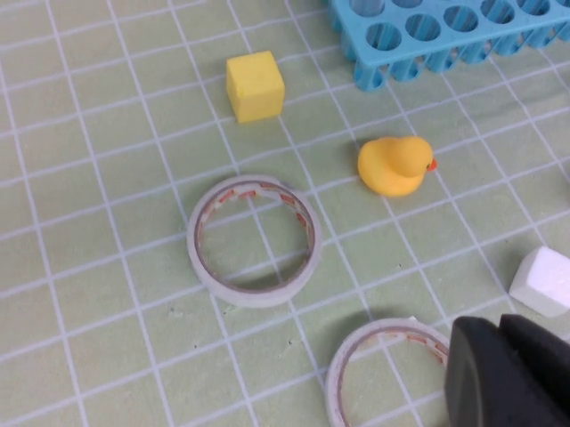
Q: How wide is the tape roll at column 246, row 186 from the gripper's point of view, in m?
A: roughly 0.094 meters
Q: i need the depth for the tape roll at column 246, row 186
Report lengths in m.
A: roughly 0.401 meters
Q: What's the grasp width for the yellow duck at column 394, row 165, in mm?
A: roughly 59 millimeters
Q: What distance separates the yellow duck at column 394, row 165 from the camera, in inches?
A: roughly 15.8 inches
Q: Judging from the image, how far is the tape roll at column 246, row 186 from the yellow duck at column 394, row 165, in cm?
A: roughly 11.1 centimeters
